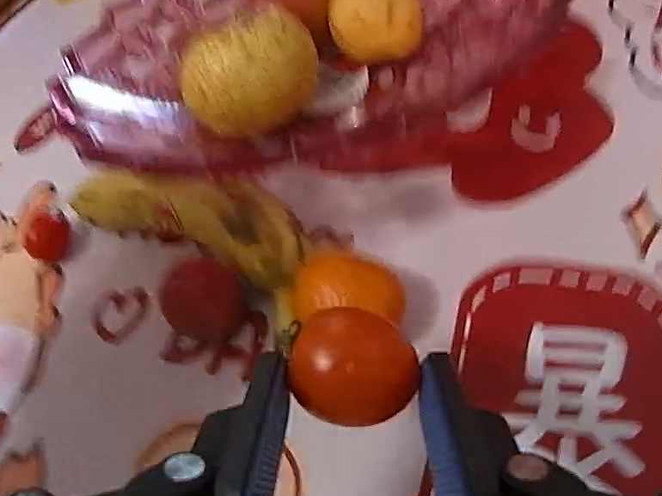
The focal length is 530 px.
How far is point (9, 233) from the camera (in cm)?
27.9
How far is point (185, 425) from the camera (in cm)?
18.6
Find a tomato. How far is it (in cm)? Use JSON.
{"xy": [352, 370], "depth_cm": 11.2}
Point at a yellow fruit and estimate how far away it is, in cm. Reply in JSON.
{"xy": [248, 75], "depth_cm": 23.3}
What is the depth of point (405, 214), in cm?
23.2
